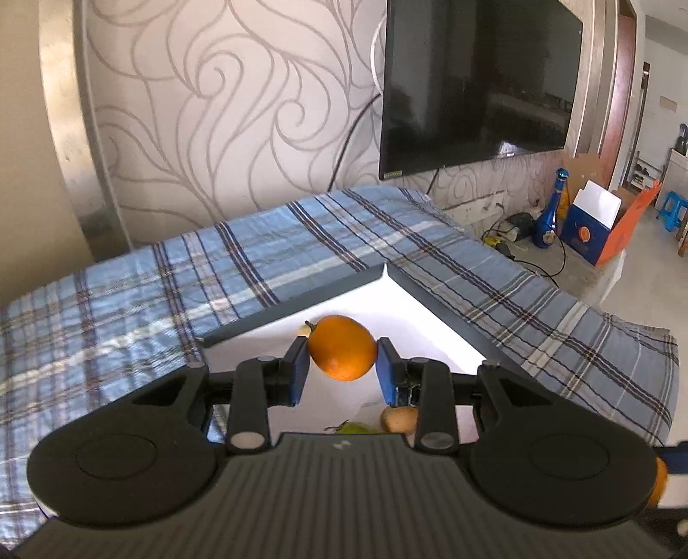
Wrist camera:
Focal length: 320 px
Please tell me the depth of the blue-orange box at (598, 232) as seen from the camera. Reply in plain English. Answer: Looking through the camera, the blue-orange box at (598, 232) is about 930 millimeters away.
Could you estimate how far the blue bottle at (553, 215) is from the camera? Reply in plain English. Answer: The blue bottle at (553, 215) is at a depth of 980 millimeters.
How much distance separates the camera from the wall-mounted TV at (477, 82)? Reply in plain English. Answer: The wall-mounted TV at (477, 82) appears at a camera distance of 561 millimeters.
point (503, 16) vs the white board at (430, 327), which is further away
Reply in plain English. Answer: Of point (503, 16) and the white board at (430, 327), the one with the larger depth is point (503, 16).
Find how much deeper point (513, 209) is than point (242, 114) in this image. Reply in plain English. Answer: From the viewpoint, point (513, 209) is farther than point (242, 114) by approximately 655 millimeters.
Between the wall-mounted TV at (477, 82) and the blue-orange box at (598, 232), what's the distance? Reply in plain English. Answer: Measured in 3D, the distance from the wall-mounted TV at (477, 82) to the blue-orange box at (598, 232) is 814 millimeters.
